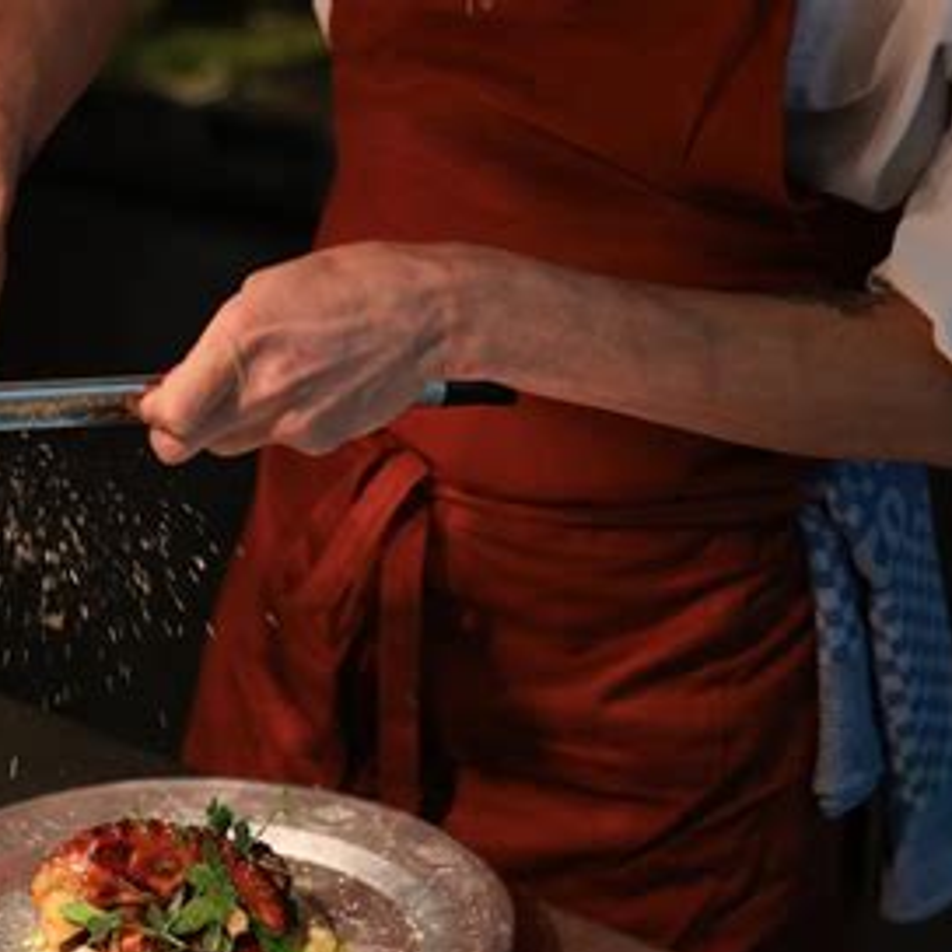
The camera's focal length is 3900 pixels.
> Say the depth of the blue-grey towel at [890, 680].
219 cm
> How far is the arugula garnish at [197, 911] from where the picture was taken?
185 cm
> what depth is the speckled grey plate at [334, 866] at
197 cm
